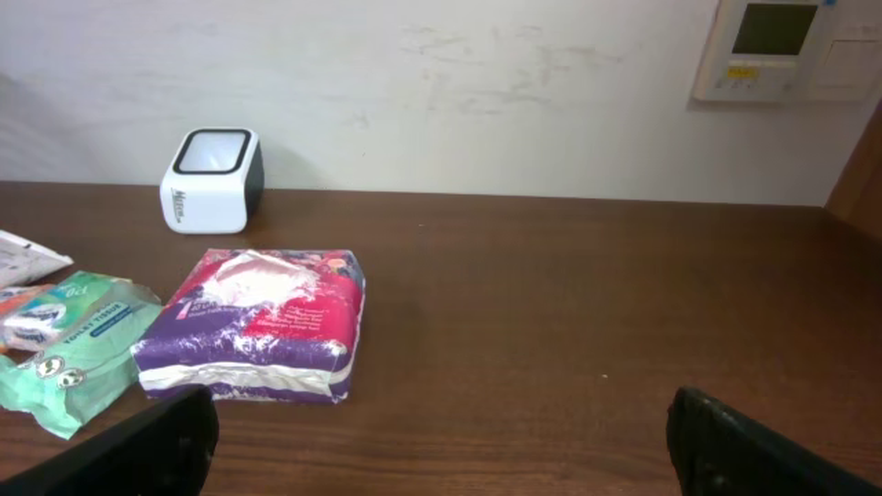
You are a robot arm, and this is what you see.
**Question:** For alignment with the packet at column 62, row 386, what lateral step should the arm take?
**Answer:** 22 cm left

**Question:** Give the along-axis distance from the fingertip plane to the packet at column 62, row 386.
**Answer:** 13 cm

